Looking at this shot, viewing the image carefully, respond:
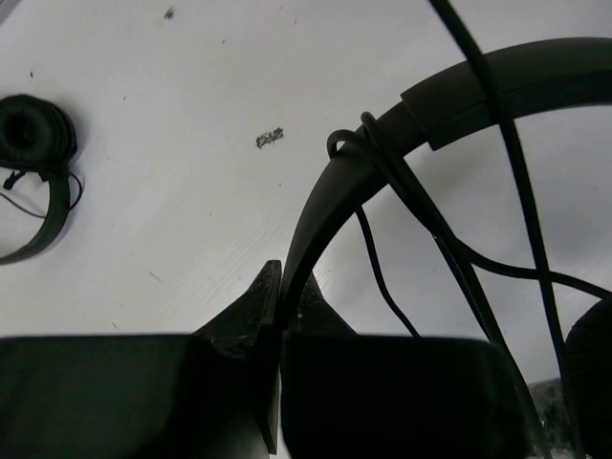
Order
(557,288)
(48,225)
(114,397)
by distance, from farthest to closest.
(48,225), (557,288), (114,397)

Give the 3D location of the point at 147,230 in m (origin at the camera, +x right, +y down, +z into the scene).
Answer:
(-0.156, -0.002, 0.369)

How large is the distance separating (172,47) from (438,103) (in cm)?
37.7

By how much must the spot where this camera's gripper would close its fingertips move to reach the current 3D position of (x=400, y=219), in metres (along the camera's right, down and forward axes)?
(0.091, -0.029, 0.190)

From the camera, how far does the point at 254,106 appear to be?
0.362m

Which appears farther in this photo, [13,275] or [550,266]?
[13,275]

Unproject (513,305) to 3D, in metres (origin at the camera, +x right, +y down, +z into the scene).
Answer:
(0.181, 0.063, 0.324)

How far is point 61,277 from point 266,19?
1.081ft

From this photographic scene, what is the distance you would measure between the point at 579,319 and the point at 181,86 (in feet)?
1.360

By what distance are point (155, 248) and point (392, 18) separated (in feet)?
1.034

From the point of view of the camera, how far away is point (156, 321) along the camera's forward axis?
36.3 centimetres

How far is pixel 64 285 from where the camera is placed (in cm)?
37.7

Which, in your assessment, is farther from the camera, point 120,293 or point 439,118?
point 120,293

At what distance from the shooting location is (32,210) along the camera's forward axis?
0.383m

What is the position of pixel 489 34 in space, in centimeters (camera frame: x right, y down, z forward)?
(16.6, -18.0, 33.8)

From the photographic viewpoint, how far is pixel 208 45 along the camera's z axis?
0.371 metres

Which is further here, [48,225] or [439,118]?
[48,225]

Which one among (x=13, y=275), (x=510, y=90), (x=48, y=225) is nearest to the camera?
(x=510, y=90)

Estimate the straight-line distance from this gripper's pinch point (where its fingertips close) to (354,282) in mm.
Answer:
201

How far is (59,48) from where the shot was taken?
39.1 cm

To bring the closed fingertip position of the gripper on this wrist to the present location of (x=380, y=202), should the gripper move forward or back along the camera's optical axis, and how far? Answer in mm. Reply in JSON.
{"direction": "forward", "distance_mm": 194}

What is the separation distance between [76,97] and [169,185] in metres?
0.142

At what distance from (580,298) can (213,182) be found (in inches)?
13.54

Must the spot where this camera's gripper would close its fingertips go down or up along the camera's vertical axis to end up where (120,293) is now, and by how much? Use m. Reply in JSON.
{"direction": "down", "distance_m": 0.043}

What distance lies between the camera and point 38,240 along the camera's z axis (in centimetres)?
35.2

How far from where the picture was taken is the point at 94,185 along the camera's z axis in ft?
1.241

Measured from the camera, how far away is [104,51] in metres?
0.385
